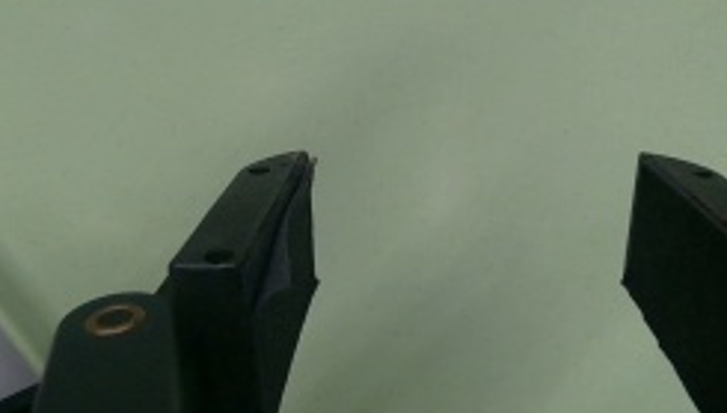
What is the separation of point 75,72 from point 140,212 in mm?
57

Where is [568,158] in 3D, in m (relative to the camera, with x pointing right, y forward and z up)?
(0.077, 0.235, 0.018)

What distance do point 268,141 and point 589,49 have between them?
12.8 cm

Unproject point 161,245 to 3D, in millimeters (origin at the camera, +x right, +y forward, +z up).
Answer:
(-63, 209, -12)

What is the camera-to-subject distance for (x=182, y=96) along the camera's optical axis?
0.229 metres

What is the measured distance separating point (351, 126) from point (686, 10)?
0.478 ft

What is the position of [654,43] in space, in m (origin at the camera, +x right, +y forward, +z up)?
(0.116, 0.245, 0.065)

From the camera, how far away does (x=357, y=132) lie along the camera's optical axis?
0.232m

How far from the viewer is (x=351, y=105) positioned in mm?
235

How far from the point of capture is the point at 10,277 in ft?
0.636

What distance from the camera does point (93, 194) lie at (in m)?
0.211

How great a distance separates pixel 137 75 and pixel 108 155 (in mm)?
32

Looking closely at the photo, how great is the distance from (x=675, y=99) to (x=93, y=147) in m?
0.212

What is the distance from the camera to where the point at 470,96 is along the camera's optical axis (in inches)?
9.39

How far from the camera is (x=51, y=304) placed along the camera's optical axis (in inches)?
7.68

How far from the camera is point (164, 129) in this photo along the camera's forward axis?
0.224 metres

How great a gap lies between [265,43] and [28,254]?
105 mm

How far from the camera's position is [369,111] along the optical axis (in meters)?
0.235
